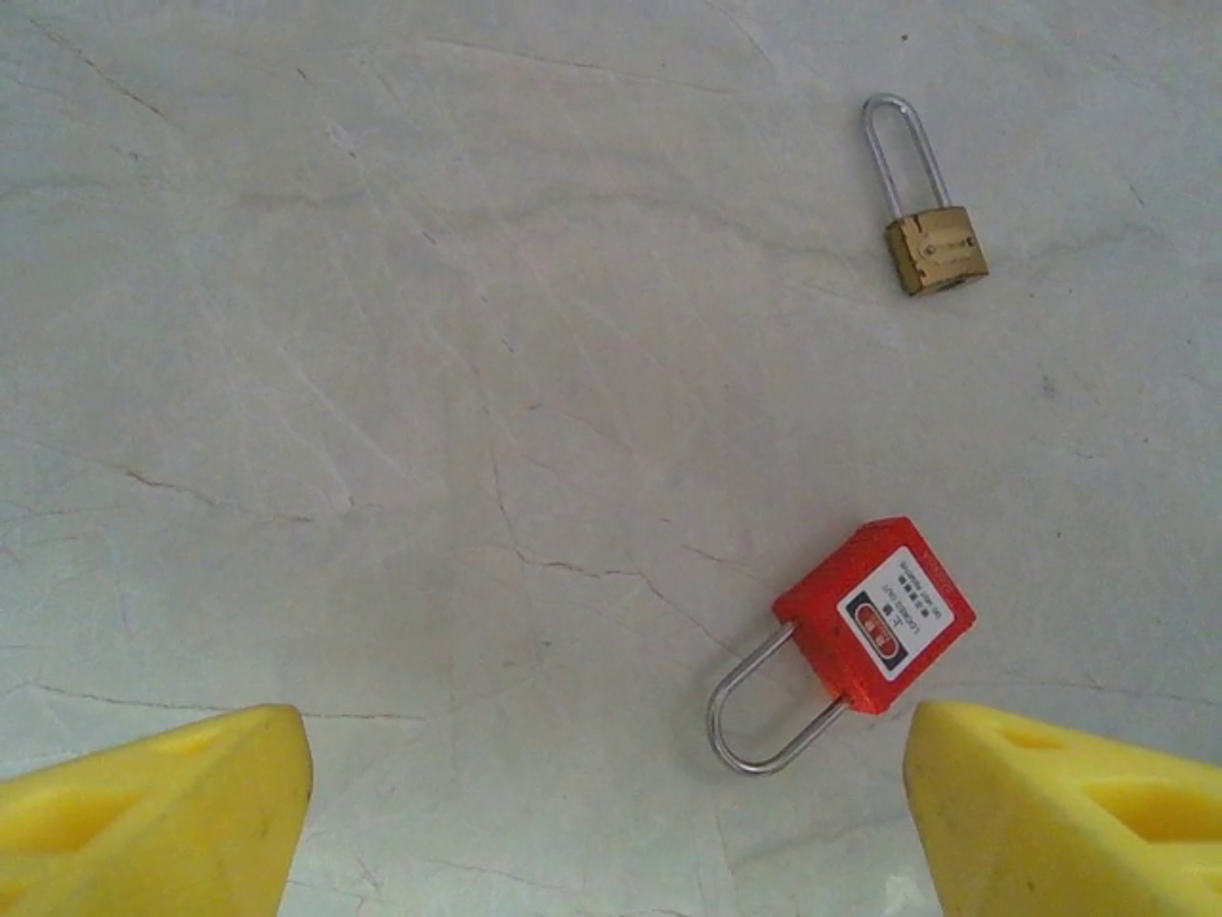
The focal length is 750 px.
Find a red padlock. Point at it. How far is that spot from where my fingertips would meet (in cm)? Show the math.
Where the fingertips would meet: pixel (606, 744), depth ≈ 9.3 cm
Red padlock: pixel (875, 612), depth ≈ 21.3 cm
Forward = object depth - fingertip depth = 21.3 - 9.3 = 12.0 cm
Right of the fingertips ≈ 7.8 cm
Down from the fingertips ≈ 0.8 cm
Straight-line distance = √(forward² + right² + down²) = √(12.0² + 7.8² + 0.8²) = 14.3 cm
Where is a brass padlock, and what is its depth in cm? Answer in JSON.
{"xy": [936, 247], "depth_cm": 25.0}
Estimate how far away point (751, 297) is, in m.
0.24
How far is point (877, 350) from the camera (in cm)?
25.2
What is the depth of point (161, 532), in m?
0.19
